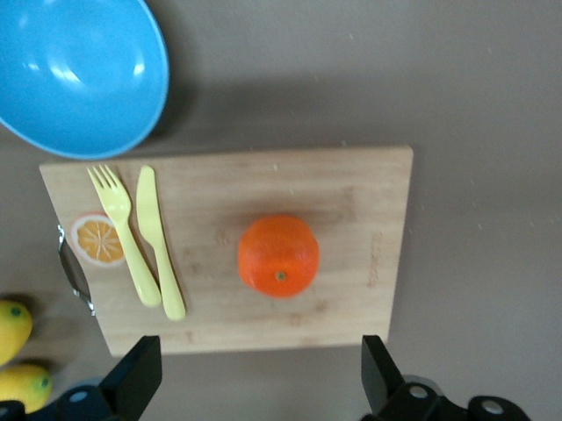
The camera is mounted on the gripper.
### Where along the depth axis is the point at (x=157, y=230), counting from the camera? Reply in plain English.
In camera coordinates, the point at (x=157, y=230) has a depth of 323 mm.

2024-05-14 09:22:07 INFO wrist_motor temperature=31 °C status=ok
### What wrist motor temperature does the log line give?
31 °C

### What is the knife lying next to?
The knife is lying next to the fork.

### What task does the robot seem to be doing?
Picking up or arranging kitchen items

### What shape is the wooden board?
The wooden board is rectangular.

